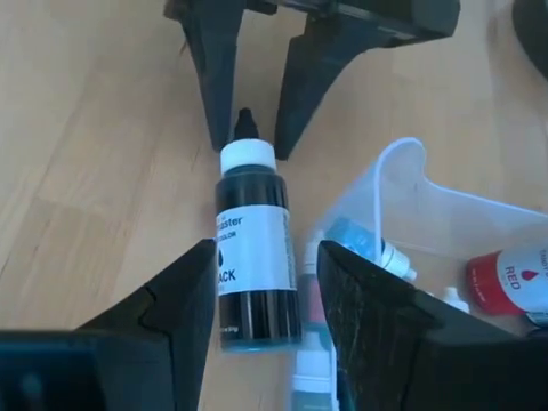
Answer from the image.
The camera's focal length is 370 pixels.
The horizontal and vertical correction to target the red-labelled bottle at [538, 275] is 13.9 cm to the right and 3.9 cm down.
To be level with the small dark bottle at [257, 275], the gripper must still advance 3.4 cm.
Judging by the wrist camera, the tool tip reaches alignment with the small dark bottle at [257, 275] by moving down.
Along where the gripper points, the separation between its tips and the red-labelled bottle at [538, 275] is 6.0 cm.
